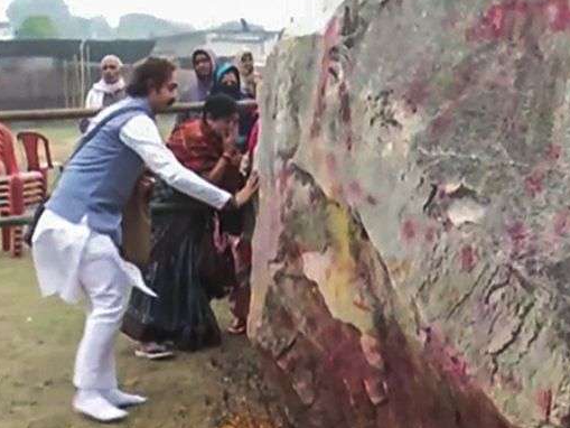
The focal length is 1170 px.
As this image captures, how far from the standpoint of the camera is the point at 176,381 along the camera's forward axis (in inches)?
193

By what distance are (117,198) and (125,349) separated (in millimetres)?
1276

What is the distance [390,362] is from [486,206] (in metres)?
0.59

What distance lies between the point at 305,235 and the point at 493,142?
0.79 meters

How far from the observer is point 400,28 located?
10.3ft

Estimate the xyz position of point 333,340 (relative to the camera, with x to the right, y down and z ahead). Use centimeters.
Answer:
(14, 37, 343)

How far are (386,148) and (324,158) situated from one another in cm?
30

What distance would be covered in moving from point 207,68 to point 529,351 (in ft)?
15.1

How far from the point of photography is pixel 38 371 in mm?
5133

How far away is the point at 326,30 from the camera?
341cm

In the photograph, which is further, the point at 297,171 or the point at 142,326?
the point at 142,326

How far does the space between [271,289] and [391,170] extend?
0.76 metres

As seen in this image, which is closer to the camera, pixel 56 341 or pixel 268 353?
pixel 268 353

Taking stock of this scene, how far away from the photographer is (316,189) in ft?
11.2

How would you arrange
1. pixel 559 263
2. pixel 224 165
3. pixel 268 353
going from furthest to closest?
pixel 224 165, pixel 268 353, pixel 559 263

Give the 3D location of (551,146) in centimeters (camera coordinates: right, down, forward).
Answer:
(64, -16, 278)

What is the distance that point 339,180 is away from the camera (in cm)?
328

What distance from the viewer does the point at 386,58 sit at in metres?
3.17

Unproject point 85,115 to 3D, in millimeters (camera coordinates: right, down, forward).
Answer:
(-877, -433, 5185)

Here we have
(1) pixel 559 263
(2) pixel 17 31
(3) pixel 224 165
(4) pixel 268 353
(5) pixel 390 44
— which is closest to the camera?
(1) pixel 559 263

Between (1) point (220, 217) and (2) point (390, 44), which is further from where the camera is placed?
(1) point (220, 217)

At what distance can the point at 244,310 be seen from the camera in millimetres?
5593

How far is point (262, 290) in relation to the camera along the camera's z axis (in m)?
3.74
